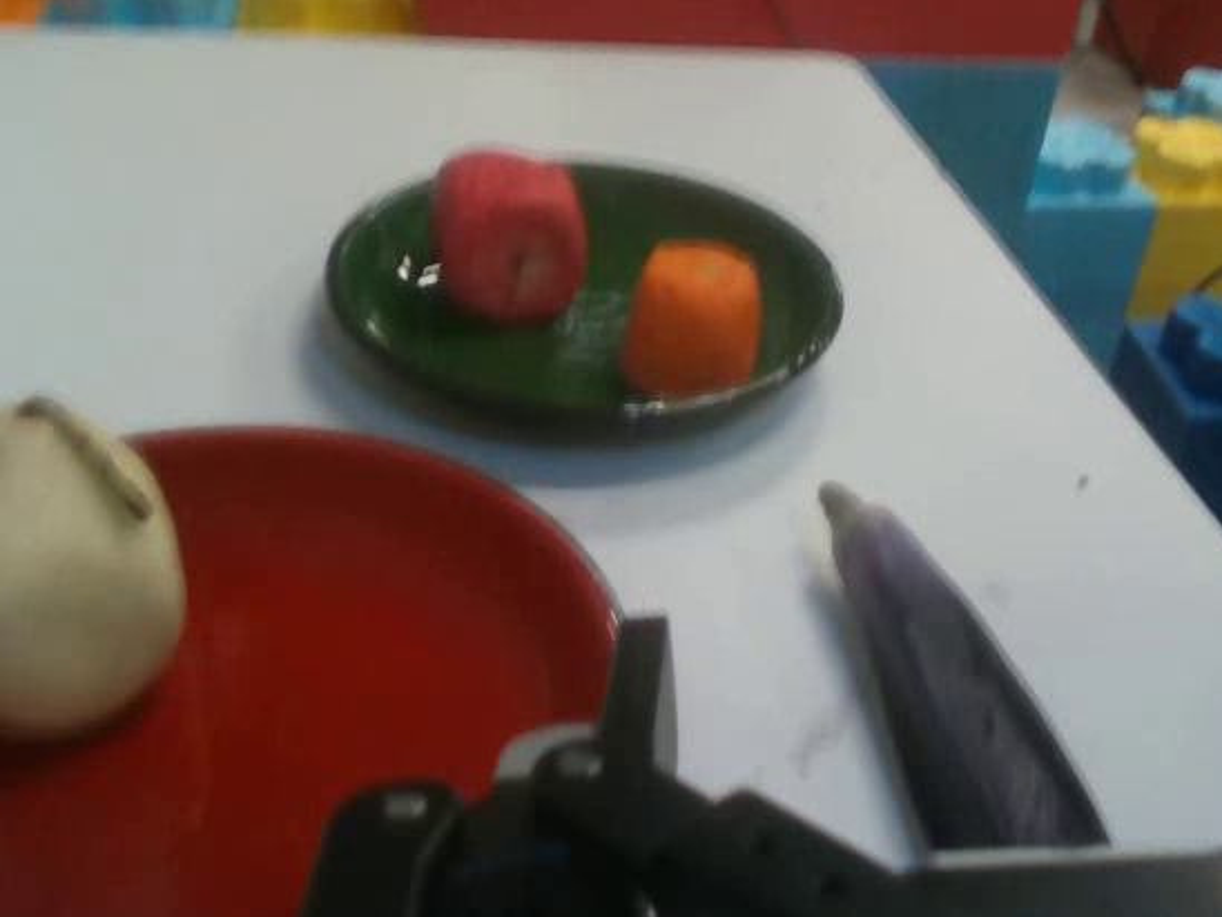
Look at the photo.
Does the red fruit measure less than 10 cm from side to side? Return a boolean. true
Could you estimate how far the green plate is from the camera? about 58 cm
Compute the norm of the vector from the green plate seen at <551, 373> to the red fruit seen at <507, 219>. about 7 cm
